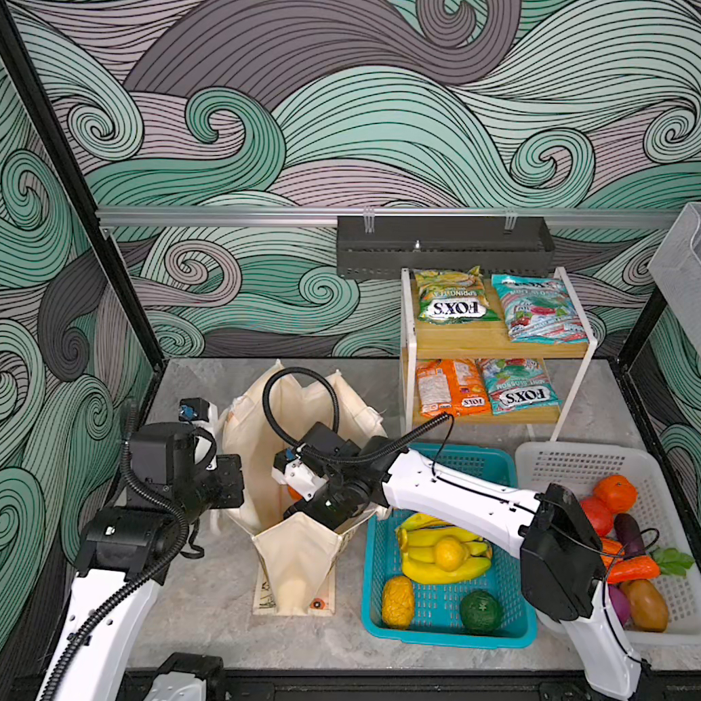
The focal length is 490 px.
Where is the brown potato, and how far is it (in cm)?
(648, 607), 79.8 cm
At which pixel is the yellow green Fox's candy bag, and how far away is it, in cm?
(441, 296), 81.7 cm
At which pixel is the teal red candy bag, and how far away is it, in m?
(541, 311), 0.790 m
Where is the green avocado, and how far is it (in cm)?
(481, 612), 79.2 cm
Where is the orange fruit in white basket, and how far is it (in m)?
(615, 491), 0.929 m
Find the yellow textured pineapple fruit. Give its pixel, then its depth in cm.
(398, 598), 81.2 cm
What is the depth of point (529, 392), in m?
0.919
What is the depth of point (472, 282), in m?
0.838
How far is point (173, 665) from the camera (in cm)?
65.9
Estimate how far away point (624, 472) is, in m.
0.956
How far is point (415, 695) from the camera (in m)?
0.772
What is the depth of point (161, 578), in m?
0.490
